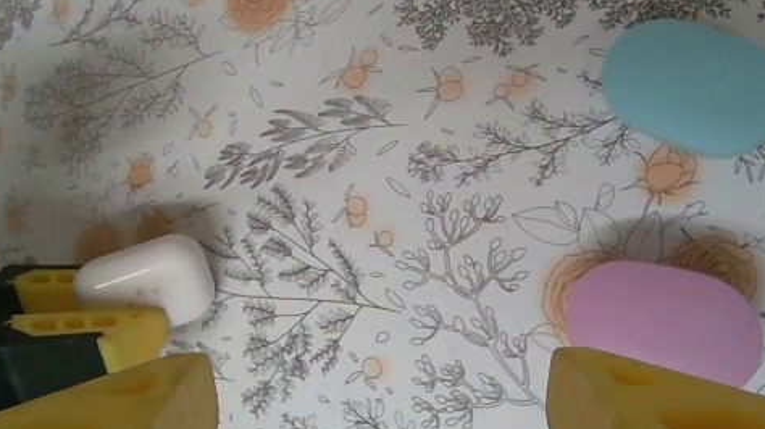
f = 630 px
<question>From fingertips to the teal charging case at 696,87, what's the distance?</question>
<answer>16.4 centimetres</answer>
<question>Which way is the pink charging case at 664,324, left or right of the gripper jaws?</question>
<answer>right</answer>
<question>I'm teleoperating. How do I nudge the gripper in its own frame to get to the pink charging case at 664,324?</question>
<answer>right by 9.3 centimetres / down by 6.8 centimetres / forward by 8.7 centimetres</answer>
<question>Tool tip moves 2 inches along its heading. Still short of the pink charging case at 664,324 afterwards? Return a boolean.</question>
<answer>true</answer>
